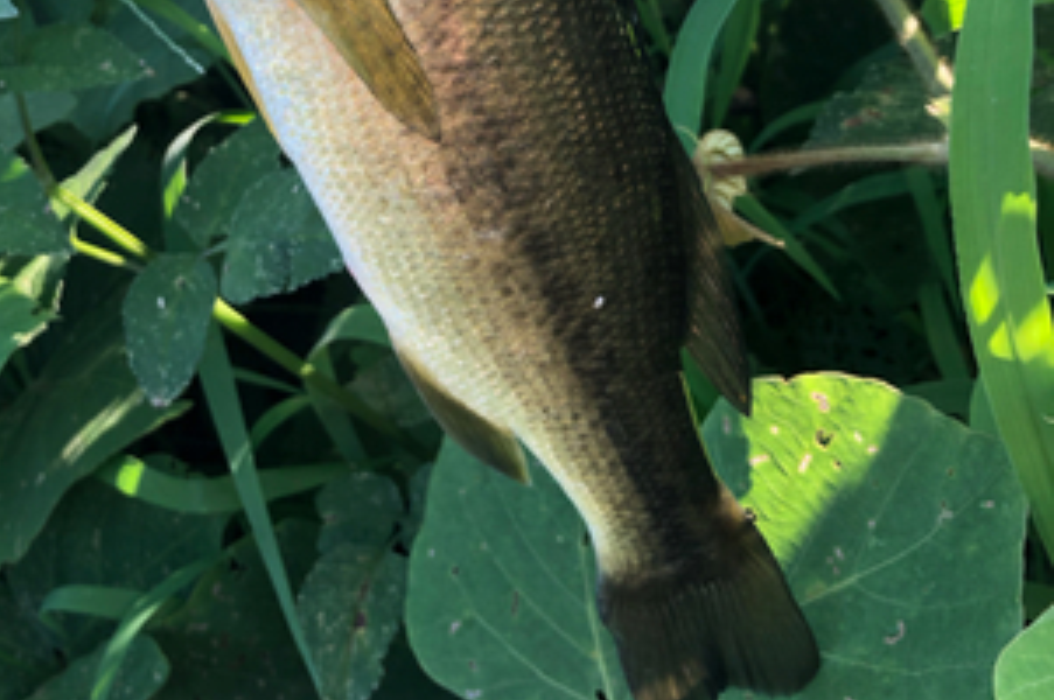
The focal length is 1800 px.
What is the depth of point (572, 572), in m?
0.49
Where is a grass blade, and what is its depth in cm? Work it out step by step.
Location: (250, 481)
Edges: (211, 330), (316, 691)
Apparent span = sqrt((316 - 211)**2 + (691 - 330)**2) = 376 px
Physical span ~ 11.8 cm
Distance from the camera = focal length * physical span / apparent span = 1800 * 11.8 / 376 = 56.5 cm
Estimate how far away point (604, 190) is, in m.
0.39
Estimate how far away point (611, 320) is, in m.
0.40
